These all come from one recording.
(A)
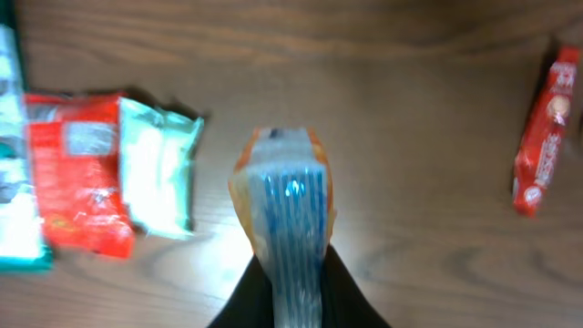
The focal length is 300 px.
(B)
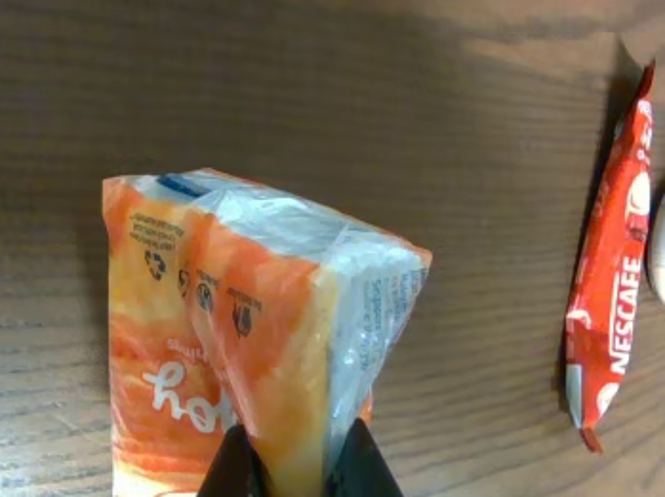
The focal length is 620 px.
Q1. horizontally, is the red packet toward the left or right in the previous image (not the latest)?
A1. Right

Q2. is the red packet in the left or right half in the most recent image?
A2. Right

